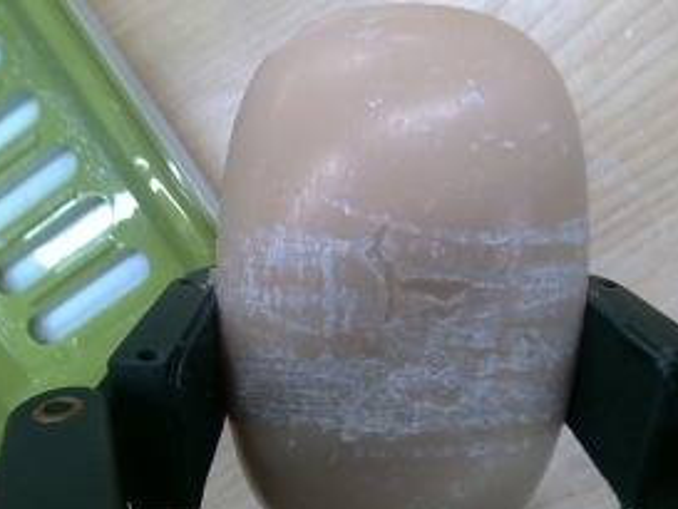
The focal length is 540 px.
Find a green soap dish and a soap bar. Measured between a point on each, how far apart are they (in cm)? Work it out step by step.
Green soap dish: pixel (11, 199), depth ~ 15.2 cm
Soap bar: pixel (403, 271), depth ~ 6.8 cm
Gap in the image plane ~ 10.3 cm
Depth gap = 15.2 - 6.8 = 8.4 cm
Straight-line distance = sqrt(gap in the image plane**2 + depth gap**2) = sqrt(10.3**2 + 8.4**2) = 13.3 cm
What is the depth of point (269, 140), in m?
0.072
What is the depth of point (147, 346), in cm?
7.0
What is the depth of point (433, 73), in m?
0.069
